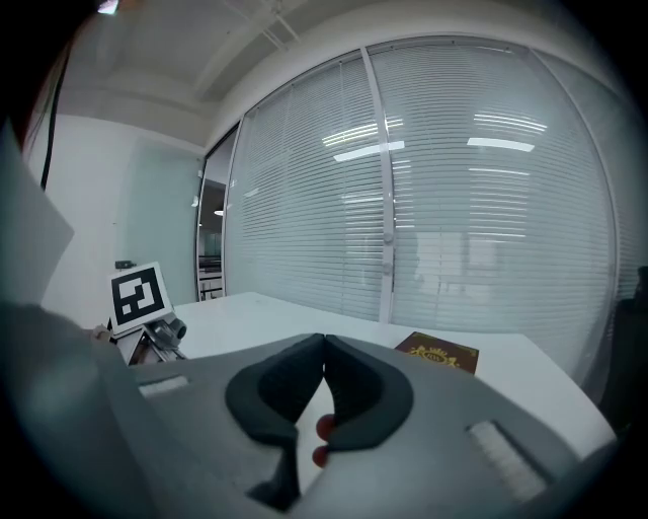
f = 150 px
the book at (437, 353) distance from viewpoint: 21.4 centimetres
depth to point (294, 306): 65.0 centimetres
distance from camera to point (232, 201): 96.9 centimetres
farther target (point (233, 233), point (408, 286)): Point (233, 233)
